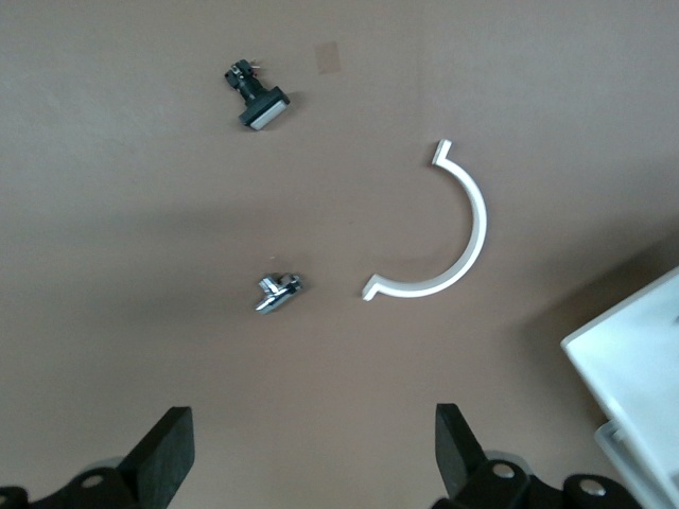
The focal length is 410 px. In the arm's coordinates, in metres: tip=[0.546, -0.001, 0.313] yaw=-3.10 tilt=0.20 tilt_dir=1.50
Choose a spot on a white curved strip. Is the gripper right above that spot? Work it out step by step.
White curved strip: pixel (378, 285)
Going straight down, the gripper lands at: (339, 234)
Error right in the picture ≈ 0.044 m
Error up in the picture ≈ -0.059 m
Picture right, in the arm's axes = (cos(yaw), sin(yaw)) = (cos(-3.10), sin(-3.10)) = (-0.999, -0.042)
Picture up, in the arm's axes = (-sin(yaw), cos(yaw)) = (0.042, -0.999)
Move = error right · picture right + error up · picture up = 0.044 · (-0.999, -0.042) + (-0.059) · (0.042, -0.999) = (-0.046, 0.057) m
Goal = tip + move = (0.546, -0.001) + (-0.046, 0.057) = (0.500, 0.056) m
Length of the move = √((-0.046)² + 0.057²) = 0.073 m
Lined up (within 0.02 m)? 0.073 ≥ 0.02, so no
